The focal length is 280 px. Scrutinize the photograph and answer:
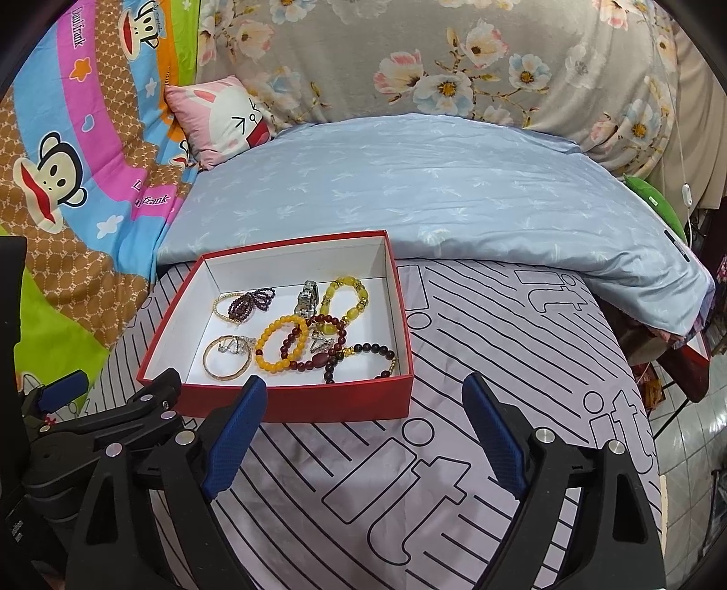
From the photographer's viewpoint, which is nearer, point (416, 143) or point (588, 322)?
point (588, 322)

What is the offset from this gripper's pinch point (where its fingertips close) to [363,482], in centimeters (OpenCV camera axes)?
(-0.2, 9.4, 4.9)

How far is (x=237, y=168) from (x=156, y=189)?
0.242 meters

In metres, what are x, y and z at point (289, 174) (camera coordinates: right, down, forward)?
(-0.163, -0.284, 0.547)

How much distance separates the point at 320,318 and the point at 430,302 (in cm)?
11.8

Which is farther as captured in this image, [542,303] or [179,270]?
[179,270]

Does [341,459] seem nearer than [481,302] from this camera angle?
Yes

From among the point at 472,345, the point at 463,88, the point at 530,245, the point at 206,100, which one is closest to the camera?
the point at 472,345

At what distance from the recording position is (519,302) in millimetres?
289

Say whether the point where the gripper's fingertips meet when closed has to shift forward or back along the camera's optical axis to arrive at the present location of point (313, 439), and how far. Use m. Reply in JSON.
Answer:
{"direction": "forward", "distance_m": 0.076}

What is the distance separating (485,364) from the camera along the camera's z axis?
0.785 feet

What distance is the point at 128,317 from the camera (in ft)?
1.117

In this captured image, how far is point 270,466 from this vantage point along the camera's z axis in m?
0.188

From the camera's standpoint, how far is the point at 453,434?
0.198 metres

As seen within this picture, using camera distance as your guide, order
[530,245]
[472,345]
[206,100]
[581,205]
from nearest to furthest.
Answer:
[472,345], [530,245], [581,205], [206,100]

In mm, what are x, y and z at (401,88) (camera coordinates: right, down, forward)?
(129, -769, 776)

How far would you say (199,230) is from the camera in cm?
40.7

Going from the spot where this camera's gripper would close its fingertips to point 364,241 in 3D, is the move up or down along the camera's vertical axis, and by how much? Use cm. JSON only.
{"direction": "up", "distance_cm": 10.7}

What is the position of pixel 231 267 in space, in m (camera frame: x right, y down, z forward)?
(-0.163, -0.047, 0.315)

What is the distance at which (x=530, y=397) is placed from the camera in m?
0.209

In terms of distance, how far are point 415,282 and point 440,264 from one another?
0.048 m

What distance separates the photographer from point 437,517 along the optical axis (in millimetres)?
153

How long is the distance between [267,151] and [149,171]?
14.72 inches

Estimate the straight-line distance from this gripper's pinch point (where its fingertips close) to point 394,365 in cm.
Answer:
12.0

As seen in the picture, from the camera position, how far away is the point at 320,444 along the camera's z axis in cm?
20.2

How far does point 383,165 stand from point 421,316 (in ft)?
1.310

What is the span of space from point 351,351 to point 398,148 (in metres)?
0.599
